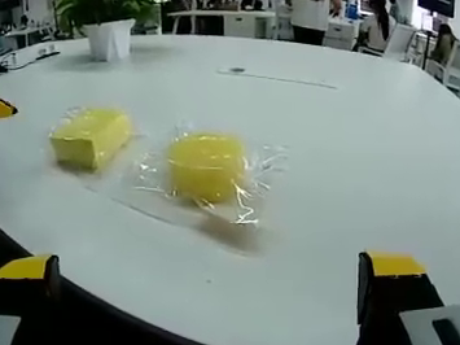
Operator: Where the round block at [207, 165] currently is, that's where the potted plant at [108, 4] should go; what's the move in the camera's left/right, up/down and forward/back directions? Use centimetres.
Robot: 30.6 right, 42.8 down and 46.2 back
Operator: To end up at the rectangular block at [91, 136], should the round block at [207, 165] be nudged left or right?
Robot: left
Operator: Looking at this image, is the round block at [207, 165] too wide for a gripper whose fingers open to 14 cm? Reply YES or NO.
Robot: NO
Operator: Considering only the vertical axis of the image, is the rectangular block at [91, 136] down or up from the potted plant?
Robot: down
